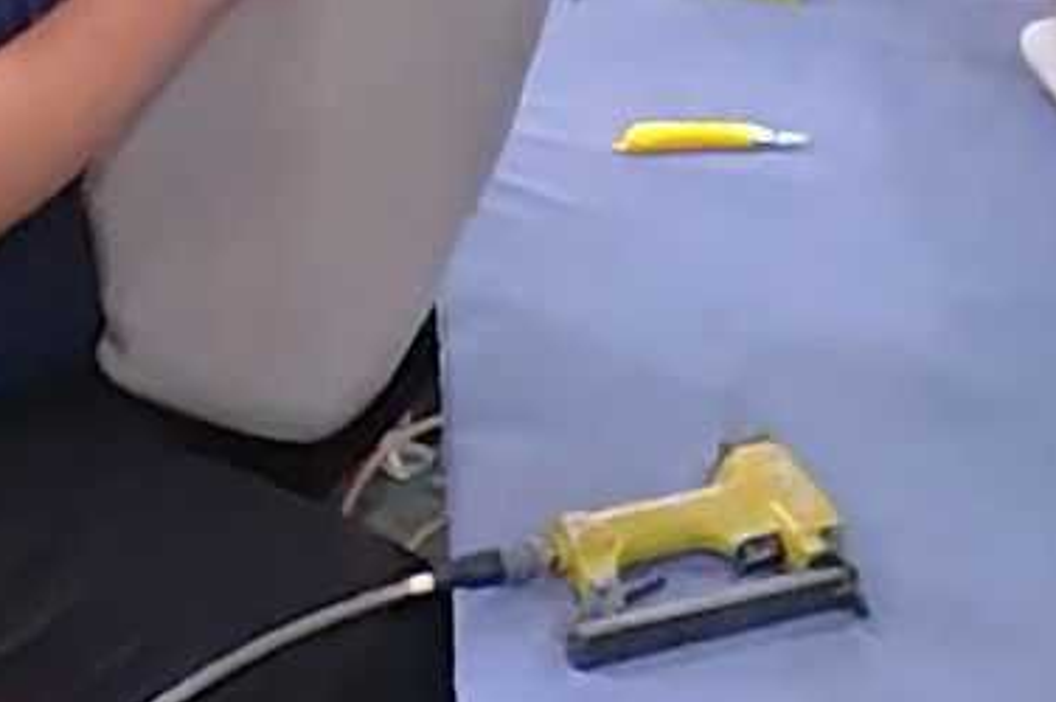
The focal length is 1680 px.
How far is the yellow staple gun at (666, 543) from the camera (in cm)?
97.7
